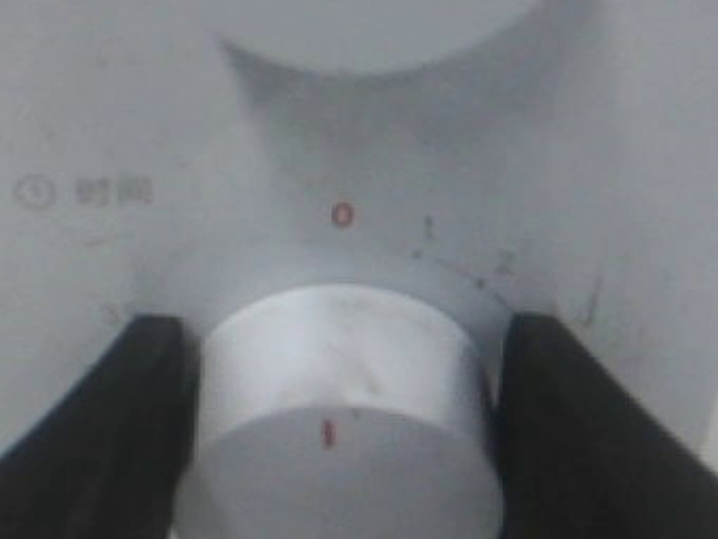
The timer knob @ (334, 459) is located 12 mm from the end effector's fingertips.
